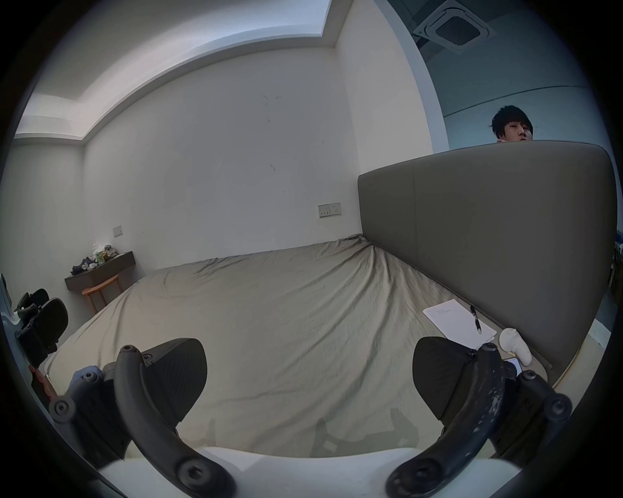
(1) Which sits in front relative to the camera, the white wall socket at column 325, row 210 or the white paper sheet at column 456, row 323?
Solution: The white paper sheet
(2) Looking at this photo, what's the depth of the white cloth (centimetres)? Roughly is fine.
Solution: 45 cm
